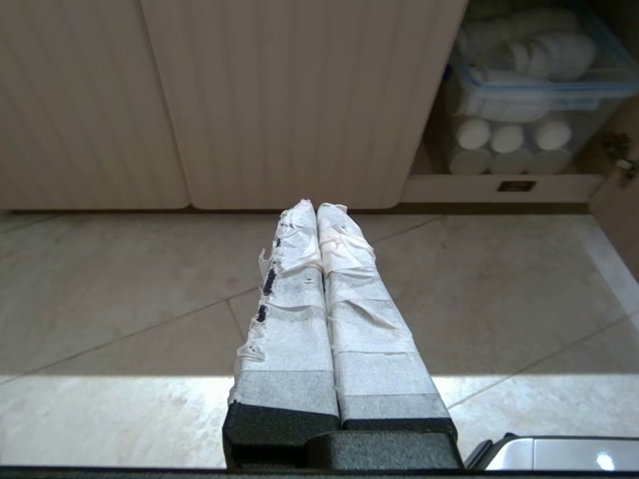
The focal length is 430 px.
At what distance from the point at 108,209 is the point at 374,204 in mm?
569

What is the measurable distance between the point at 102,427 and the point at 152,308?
0.715 ft

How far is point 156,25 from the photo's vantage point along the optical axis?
54.3cm

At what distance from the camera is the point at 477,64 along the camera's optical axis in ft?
2.670

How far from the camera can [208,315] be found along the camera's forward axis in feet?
2.587

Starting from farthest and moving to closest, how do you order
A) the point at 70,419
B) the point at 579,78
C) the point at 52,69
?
the point at 579,78, the point at 70,419, the point at 52,69

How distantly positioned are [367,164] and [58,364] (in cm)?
64.4

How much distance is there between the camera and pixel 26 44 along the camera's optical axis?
1.815 ft

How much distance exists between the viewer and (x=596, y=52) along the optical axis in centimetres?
85.8

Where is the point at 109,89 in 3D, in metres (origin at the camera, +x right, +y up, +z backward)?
(-0.312, 0.223, -0.617)

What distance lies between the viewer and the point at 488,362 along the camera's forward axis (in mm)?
773

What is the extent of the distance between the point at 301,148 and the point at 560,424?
61.4cm

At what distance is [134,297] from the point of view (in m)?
0.794

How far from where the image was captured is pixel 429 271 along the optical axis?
2.887ft

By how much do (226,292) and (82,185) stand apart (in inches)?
13.44

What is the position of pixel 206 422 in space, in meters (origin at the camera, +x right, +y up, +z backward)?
(-0.183, -0.296, -0.678)

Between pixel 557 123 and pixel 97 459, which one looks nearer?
pixel 97 459

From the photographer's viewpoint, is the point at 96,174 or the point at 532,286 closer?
the point at 96,174

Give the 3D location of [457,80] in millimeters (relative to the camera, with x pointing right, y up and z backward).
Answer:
(239, 278, -782)

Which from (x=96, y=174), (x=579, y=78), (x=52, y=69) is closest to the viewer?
(x=52, y=69)

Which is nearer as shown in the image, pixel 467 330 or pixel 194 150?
pixel 194 150

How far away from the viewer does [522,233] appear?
0.954 m

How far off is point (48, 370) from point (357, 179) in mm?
641
